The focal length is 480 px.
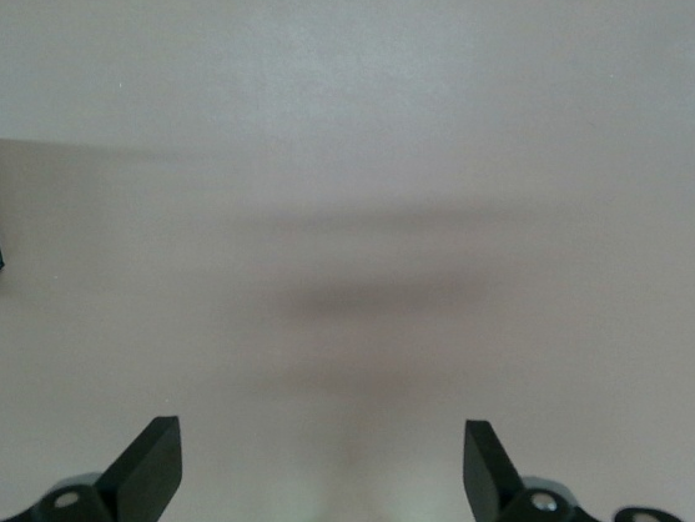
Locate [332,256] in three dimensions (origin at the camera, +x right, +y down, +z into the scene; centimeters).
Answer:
(-1.8, -0.5, 58.3)

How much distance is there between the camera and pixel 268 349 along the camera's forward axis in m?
0.62

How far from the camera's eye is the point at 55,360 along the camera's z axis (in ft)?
2.05

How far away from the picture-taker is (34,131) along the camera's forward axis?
0.55 metres

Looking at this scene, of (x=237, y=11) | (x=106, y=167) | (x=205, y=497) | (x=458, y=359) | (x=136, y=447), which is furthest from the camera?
(x=205, y=497)

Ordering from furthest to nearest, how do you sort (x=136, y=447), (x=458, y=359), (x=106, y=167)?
(x=458, y=359)
(x=106, y=167)
(x=136, y=447)

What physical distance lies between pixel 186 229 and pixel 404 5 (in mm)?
351

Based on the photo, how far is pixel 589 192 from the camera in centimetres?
55.7

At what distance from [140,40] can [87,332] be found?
357 millimetres

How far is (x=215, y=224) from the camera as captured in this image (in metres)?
0.57

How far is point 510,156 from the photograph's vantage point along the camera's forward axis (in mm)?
548

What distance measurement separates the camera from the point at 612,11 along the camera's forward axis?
0.51m

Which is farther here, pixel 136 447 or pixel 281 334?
pixel 281 334

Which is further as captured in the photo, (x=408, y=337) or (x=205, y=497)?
(x=205, y=497)

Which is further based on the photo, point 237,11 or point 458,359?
point 458,359

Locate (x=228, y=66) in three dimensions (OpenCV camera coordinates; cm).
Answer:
(-13.0, -21.3, 52.9)

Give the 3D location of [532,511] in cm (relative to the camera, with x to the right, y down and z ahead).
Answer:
(3.9, 5.3, 10.2)

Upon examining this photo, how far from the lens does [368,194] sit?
0.56m

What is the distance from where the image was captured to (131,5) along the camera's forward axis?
20.23 inches

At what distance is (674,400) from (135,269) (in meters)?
0.71

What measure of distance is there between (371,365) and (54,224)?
421mm

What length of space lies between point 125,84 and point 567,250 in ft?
1.79

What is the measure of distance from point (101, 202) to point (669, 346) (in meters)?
0.73
